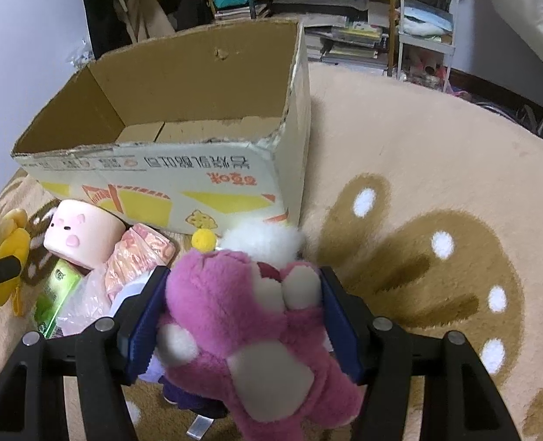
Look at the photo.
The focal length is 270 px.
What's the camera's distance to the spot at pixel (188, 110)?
around 27.0 cm
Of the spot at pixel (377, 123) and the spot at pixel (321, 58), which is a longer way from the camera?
the spot at pixel (321, 58)
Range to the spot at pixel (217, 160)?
around 12.1 cm
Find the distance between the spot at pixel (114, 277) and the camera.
around 18.1 cm
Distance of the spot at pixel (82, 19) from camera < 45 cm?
no
